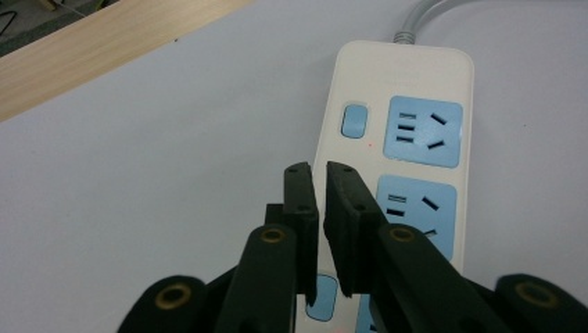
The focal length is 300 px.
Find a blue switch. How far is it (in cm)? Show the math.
Location: (354, 120)
Opposite edges: (342, 119), (364, 123)
Span in the image = √((364 - 342)² + (123 - 119)²) = 22 px
True span ≈ 1.1 cm
Depth = focal length × true span / span in the image = 300 × 1.1 / 22 = 15.0 cm
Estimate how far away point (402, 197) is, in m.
0.14
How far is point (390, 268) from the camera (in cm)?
6.3
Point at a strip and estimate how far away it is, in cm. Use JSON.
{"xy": [398, 77], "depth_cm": 15.5}
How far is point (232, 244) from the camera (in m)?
0.17
